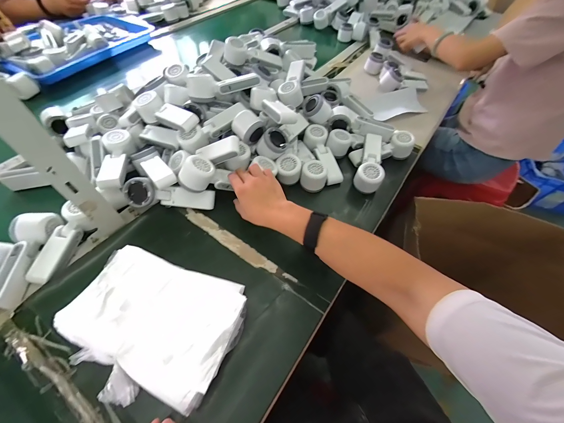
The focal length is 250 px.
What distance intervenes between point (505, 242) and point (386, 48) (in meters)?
0.788

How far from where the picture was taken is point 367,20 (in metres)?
1.015

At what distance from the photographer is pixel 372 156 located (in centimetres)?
60.1

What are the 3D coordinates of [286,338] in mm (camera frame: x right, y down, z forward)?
(8, 208, 415)

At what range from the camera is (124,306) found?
373 millimetres

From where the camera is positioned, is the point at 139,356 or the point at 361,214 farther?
the point at 361,214

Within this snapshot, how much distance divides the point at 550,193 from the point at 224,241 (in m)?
1.867

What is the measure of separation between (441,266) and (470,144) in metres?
0.514

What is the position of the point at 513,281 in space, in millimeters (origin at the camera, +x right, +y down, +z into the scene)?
(845, 255, 928)

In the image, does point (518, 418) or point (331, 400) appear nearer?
point (518, 418)

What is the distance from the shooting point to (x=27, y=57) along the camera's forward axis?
78.1 cm

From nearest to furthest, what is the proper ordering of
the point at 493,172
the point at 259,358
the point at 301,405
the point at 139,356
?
the point at 139,356
the point at 259,358
the point at 301,405
the point at 493,172

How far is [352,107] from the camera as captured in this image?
76.5 centimetres

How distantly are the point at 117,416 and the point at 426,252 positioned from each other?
1116 mm

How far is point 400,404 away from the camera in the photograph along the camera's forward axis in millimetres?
511

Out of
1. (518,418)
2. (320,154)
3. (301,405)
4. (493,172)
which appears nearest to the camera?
(518,418)

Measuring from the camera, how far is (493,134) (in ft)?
2.651

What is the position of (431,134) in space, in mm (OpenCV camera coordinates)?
(458, -236, 779)

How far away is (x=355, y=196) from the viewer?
606 mm

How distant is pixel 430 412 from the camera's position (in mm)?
507

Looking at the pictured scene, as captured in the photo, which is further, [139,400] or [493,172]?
[493,172]

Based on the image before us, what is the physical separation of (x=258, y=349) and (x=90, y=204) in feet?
1.199

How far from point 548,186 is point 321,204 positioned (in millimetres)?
1557
